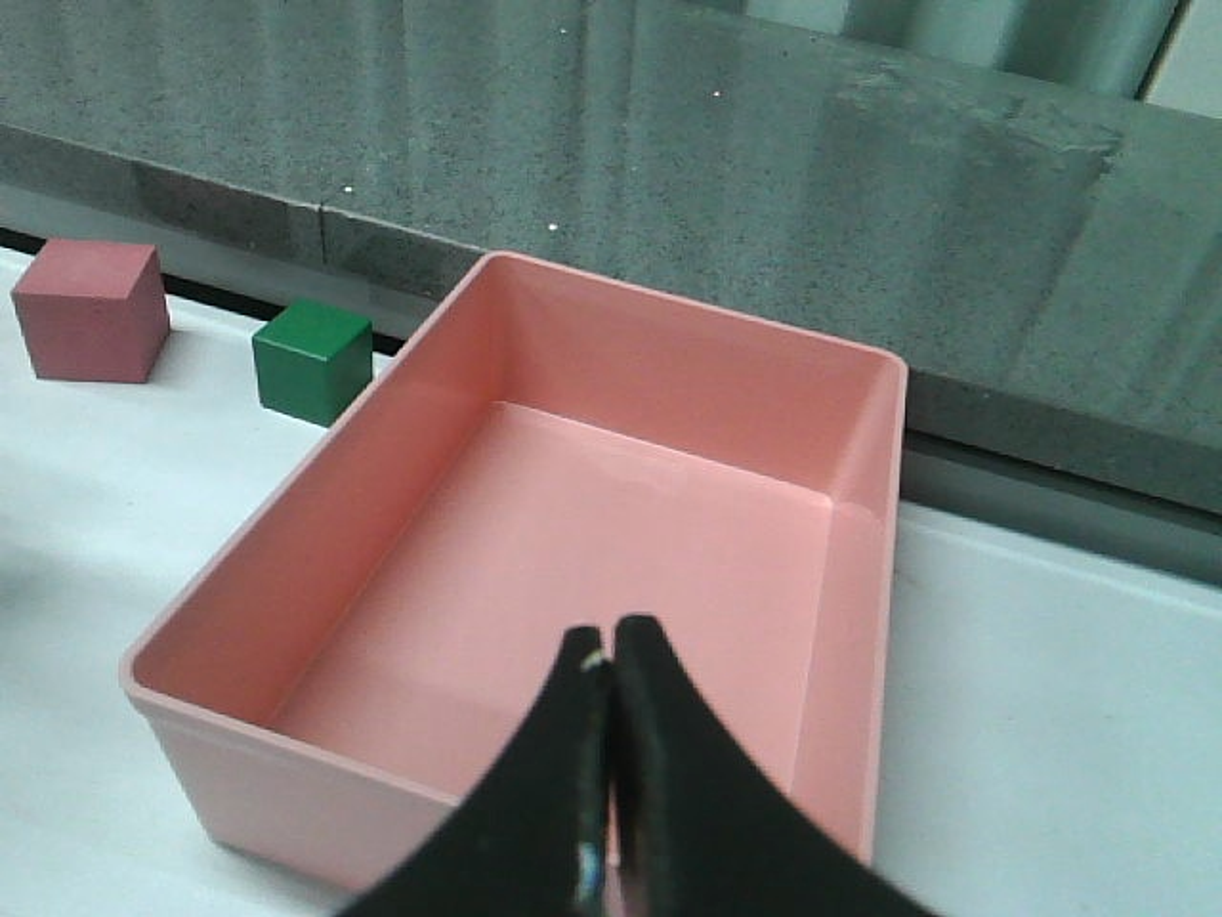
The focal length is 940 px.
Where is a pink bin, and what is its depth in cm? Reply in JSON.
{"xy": [573, 554], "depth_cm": 49.0}
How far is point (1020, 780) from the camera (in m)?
0.43
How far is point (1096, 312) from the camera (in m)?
0.59
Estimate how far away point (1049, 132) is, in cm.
85.7
